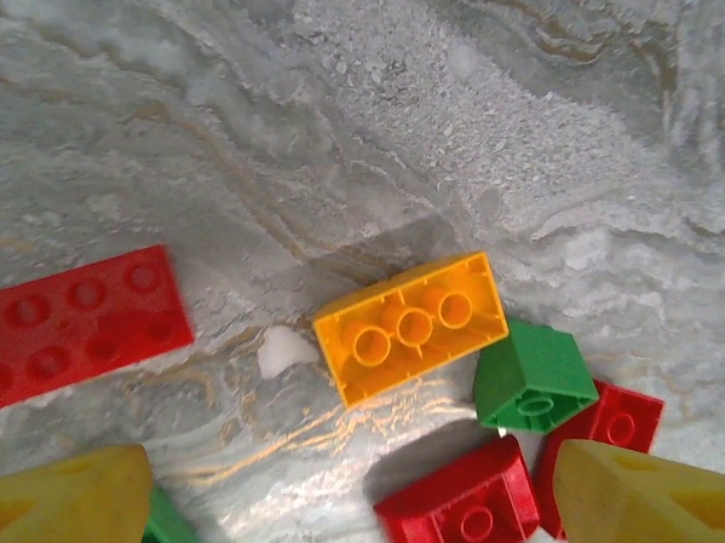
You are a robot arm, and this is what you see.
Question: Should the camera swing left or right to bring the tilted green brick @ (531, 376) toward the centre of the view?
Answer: right

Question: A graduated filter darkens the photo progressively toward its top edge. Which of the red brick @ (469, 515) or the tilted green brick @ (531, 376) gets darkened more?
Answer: the tilted green brick

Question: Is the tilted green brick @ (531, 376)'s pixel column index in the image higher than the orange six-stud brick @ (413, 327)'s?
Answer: yes

